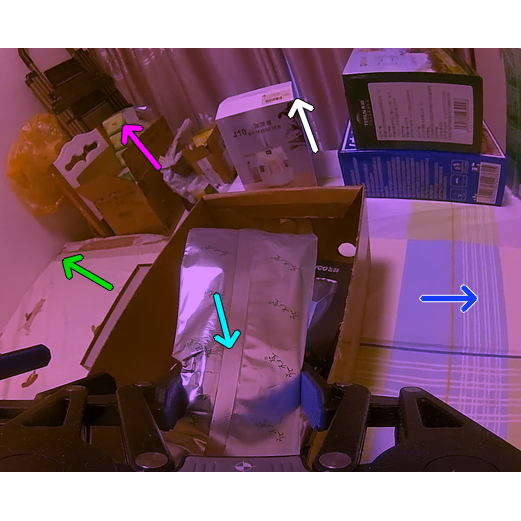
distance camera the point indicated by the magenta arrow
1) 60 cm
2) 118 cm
2
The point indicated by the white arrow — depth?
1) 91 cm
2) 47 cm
2
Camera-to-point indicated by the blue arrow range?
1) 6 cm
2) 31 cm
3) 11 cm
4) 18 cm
2
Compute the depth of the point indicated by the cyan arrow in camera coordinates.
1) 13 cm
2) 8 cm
1
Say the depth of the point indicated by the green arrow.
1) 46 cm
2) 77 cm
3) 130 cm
3
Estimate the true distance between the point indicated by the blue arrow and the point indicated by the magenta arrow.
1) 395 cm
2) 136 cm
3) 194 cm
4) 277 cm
2
